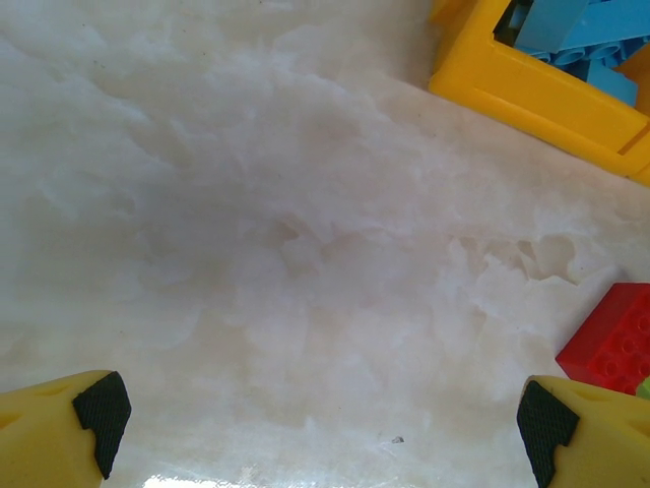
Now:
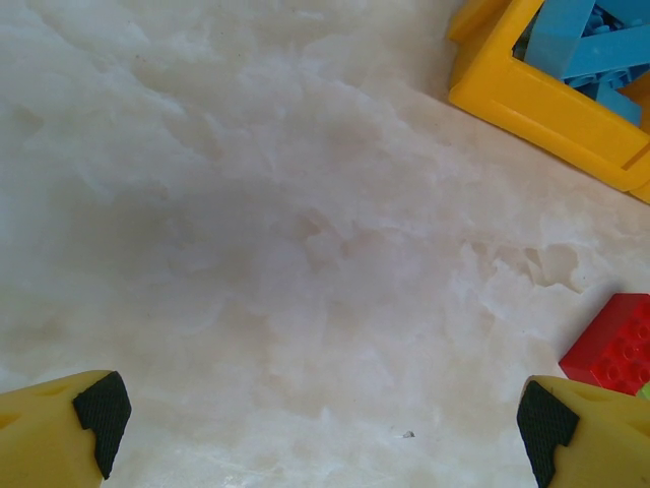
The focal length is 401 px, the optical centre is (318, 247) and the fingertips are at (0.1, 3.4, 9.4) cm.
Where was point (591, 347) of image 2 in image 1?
[589, 341]
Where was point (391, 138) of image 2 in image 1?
[371, 133]
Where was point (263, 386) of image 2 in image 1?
[244, 399]
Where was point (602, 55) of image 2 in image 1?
[591, 26]
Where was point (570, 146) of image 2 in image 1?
[561, 133]
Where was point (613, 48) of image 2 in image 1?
[604, 19]
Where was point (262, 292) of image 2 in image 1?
[238, 302]
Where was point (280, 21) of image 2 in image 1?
[247, 14]
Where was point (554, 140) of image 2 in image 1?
[543, 127]
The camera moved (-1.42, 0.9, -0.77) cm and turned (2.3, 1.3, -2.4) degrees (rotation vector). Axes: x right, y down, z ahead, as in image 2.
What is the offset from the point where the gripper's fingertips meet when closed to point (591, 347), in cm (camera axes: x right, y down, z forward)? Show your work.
Match in image 1: (589, 341)
Lens distortion: small
With the camera's turn undone = (589, 341) rotated by (-2.3, -1.3, 2.4) degrees = (574, 368)
Disparity in y = 368 - 347 = 21 px
Pixels from centre = 368 - 247 = 121 px
Depth = (focal length * move down - pixels from centre * move ahead) / disparity = (401 * 0.9 - 121 * (-0.77)) / 21 = (360.9 - (-93.17)) / 21 = 454.07 / 21 = 21.6 cm
Right of the camera: about 14.9 cm
Down from the camera: about 5.5 cm
From the fingertips = (right, down, depth) - fingertips = (14.9, 5.5, 21.6) - (0.1, 3.4, 9.4) = (14.8, 2.1, 12.2) cm
Between the fingers? no
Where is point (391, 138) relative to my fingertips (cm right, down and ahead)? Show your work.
Match in image 1: (371, 133)
Lens distortion: small
With the camera's turn undone = (371, 133) rotated by (-2.3, -1.3, 2.4) degrees = (366, 153)
Disparity in x = 366 - 391 = -25 px
Pixels from centre = 366 - 318 = 48 px
Depth = (focal length * move right - pixels from centre * move ahead) / disparity = (401 * (-1.42) - 48 * (-0.77)) / (-25) = (-569.42 - (-36.96)) / (-25) = -532.46 / (-25) = 21.3 cm
Right of the camera = (x - centre x) * depth / focal length = (391 - 318) * 21.3 / 401 = 3.9 cm
Down from the camera = (y - centre y) * depth / focal length = (138 - 247) * 21.3 / 401 = -5.8 cm
From the fingertips = (right, down, depth) - fingertips = (3.9, -5.8, 21.3) - (0.1, 3.4, 9.4) = (3.8, -9.2, 11.9) cm
Between the fingers? no
